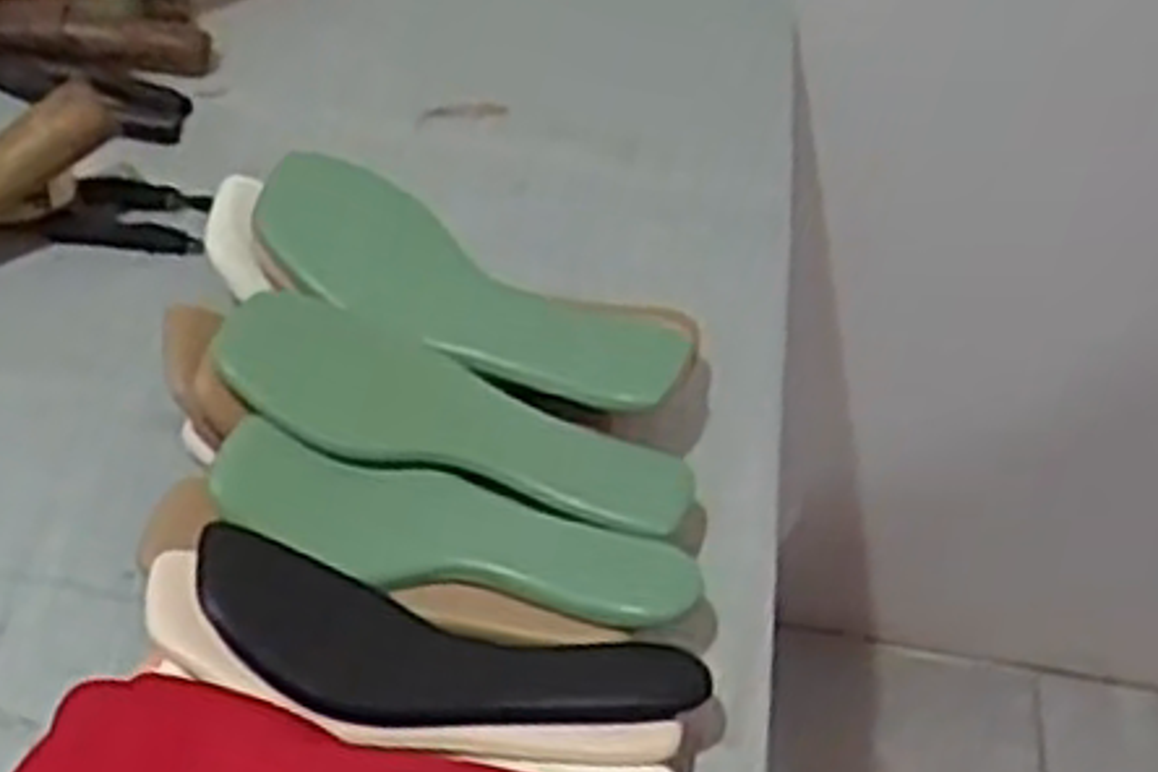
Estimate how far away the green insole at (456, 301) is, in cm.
79.6
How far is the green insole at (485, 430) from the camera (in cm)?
76.6
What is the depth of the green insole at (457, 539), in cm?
74.3
